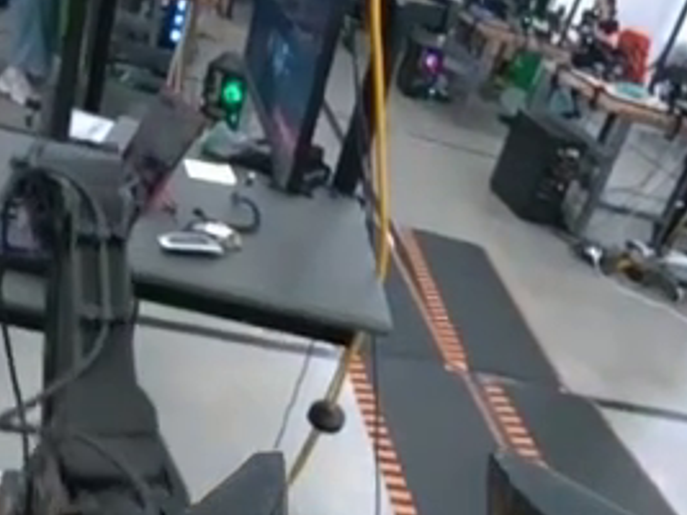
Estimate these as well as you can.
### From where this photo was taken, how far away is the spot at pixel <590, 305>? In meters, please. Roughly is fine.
4.5

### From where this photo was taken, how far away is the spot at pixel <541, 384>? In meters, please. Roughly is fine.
3.5

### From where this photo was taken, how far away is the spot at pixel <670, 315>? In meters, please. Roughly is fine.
4.8

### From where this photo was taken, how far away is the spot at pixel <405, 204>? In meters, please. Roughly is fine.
5.1

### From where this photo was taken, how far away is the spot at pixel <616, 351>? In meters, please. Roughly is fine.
4.1

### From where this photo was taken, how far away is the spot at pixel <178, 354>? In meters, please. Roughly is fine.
2.8

